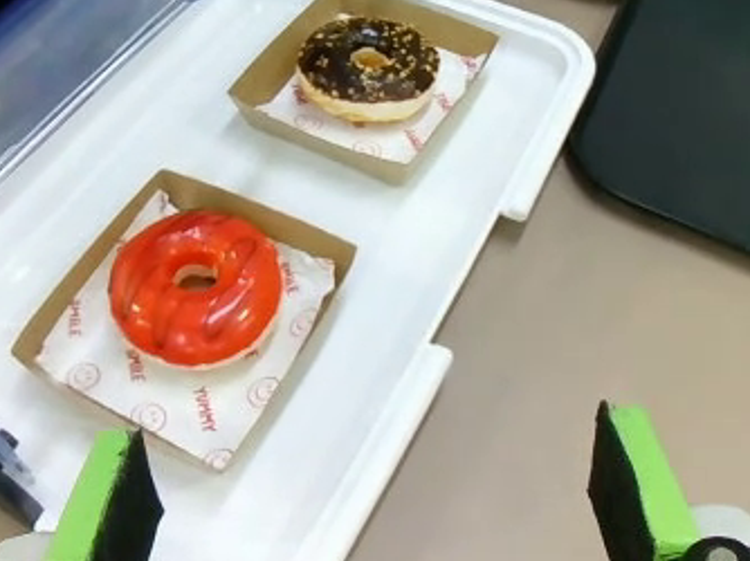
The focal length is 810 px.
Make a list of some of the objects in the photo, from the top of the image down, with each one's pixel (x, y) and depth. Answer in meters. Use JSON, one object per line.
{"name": "chocolate donut", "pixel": [358, 68], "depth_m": 0.529}
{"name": "red glazed donut", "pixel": [191, 288], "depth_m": 0.424}

